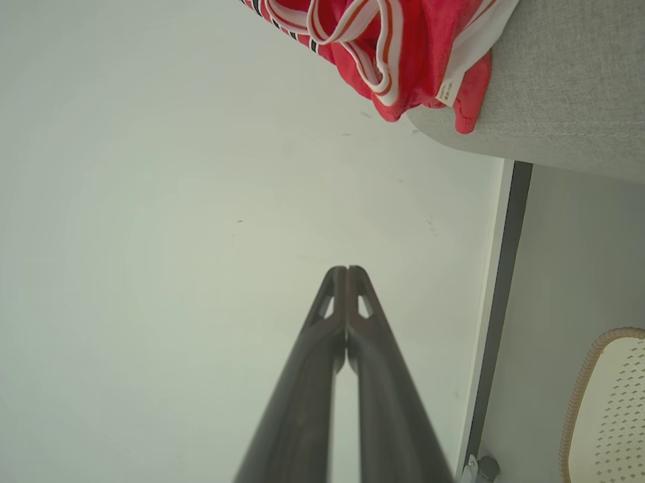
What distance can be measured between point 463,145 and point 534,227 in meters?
0.402

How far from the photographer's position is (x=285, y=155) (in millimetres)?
617

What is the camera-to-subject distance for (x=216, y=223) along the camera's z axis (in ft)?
2.163

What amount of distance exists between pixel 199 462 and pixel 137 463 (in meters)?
0.165

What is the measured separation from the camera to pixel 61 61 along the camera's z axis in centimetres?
55.5

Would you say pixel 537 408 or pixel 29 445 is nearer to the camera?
pixel 537 408

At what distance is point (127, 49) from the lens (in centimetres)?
55.3

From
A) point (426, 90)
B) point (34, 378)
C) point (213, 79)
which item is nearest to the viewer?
point (426, 90)

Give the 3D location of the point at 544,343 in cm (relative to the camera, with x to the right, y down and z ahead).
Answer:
(46.5, 21.4, 61.5)

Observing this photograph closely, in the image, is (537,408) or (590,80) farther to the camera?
(537,408)

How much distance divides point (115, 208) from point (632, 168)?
0.732 metres

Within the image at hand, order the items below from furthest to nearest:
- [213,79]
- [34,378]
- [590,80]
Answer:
[34,378] > [213,79] > [590,80]

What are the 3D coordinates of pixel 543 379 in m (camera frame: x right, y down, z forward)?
(0.470, 0.294, 0.619)

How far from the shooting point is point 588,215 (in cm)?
50.6

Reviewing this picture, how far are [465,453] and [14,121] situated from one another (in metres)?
1.304

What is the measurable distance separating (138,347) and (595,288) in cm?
92.7

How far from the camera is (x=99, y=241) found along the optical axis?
663 mm

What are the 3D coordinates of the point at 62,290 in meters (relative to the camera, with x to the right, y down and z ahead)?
(-0.524, 0.101, 0.696)

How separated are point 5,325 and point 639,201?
118.9 centimetres

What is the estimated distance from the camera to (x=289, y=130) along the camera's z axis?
1.974 ft

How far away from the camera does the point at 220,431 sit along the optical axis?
850 mm

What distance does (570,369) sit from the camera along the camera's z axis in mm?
543

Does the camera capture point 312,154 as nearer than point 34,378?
Yes
